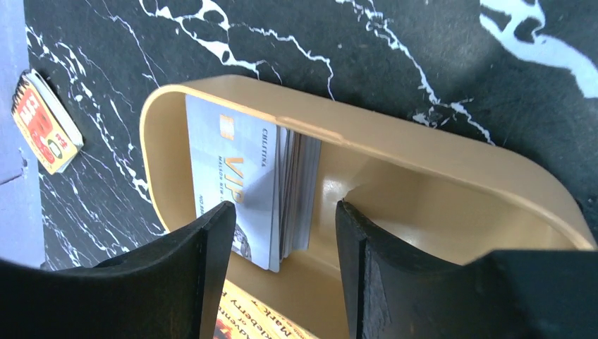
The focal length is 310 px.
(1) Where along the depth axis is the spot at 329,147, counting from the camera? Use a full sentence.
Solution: Seen from the camera, the spot at 329,147 lies at a depth of 143 mm.
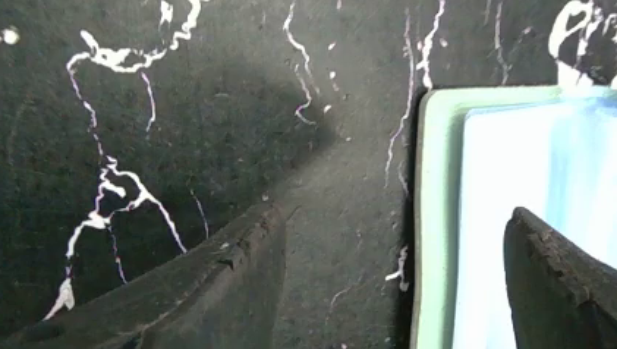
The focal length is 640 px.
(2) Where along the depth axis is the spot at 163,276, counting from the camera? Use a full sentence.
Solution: Seen from the camera, the spot at 163,276 lies at a depth of 104 mm.
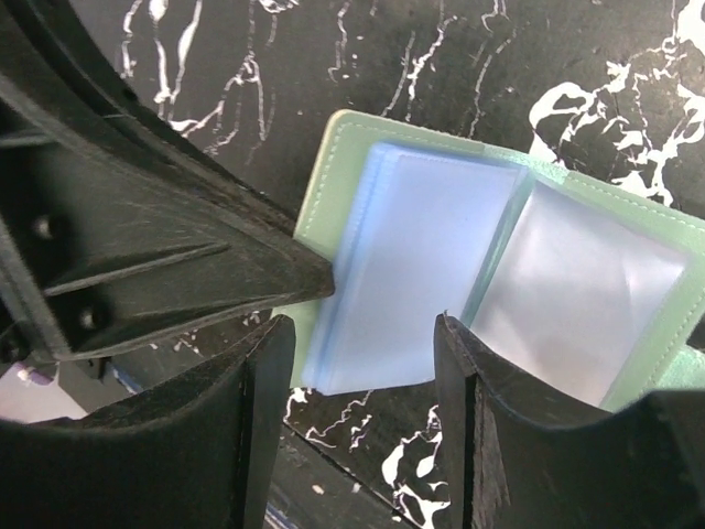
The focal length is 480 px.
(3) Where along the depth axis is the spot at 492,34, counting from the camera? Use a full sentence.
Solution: Seen from the camera, the spot at 492,34 lies at a depth of 175 mm.
